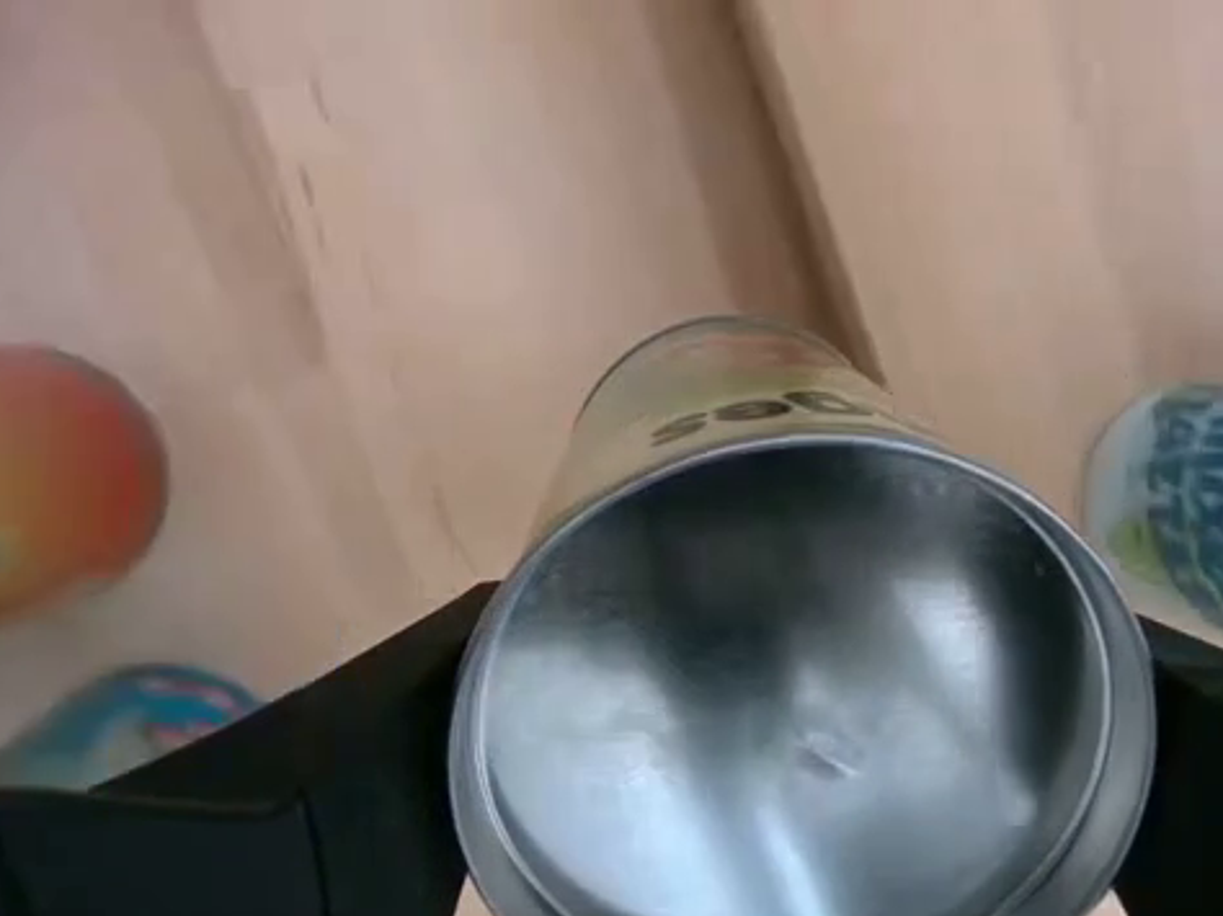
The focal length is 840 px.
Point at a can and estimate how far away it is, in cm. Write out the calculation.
Pixel: (801, 726)
Edge pixels: (480, 623), (1133, 620)
Size in pixels = √((1133 - 480)² + (623 - 620)²) = 653 px
Real size ≈ 6.1 cm
Depth = focal length · real size / size in pixels = 840 · 6.1 / 653 = 7.8 cm
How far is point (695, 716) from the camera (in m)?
0.085
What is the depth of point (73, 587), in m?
0.191
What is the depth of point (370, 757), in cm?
6.7
